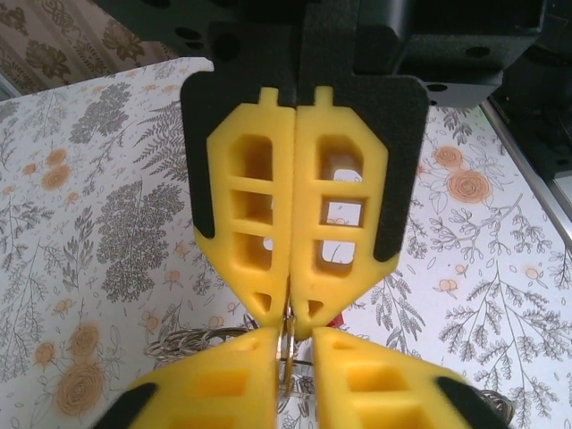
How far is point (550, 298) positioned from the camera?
0.27 meters

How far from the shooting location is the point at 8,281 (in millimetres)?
378

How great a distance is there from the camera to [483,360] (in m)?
0.26

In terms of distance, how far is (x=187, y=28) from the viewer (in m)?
0.09

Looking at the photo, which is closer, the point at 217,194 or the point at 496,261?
the point at 217,194

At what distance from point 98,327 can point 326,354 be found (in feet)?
1.07

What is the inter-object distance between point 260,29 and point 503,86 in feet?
1.26

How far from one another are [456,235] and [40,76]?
725mm

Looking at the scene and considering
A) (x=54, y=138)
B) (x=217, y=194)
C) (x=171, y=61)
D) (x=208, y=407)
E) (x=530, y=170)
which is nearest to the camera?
(x=208, y=407)

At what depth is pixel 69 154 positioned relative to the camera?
47.8 centimetres

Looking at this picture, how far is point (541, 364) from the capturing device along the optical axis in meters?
0.25

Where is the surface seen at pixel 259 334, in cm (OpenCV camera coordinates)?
(-0.7, 2.9, 8.4)

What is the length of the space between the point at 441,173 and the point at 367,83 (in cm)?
31.4

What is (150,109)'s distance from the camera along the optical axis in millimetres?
499

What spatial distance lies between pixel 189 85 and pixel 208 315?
27.1cm

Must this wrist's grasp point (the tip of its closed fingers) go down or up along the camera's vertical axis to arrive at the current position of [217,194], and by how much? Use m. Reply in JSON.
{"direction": "up", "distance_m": 0.039}

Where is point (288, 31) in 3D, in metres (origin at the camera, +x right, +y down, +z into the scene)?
(0.000, -0.038, 0.072)

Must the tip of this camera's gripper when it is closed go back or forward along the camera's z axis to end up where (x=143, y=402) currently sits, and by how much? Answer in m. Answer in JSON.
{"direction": "back", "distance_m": 0.035}

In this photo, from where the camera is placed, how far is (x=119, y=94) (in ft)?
1.76

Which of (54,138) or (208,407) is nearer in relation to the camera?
(208,407)

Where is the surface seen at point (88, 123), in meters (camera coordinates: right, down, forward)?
(-0.295, -0.135, 0.509)

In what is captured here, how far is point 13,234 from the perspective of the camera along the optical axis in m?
0.42

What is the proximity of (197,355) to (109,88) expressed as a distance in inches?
23.32

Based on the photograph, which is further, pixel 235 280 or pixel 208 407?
pixel 235 280

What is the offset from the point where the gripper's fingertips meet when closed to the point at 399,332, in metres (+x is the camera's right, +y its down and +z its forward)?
(0.087, 0.059, 0.184)

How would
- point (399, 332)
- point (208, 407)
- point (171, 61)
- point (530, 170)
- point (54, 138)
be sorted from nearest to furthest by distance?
point (208, 407) < point (399, 332) < point (530, 170) < point (54, 138) < point (171, 61)

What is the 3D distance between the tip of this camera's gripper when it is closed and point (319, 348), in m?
0.02
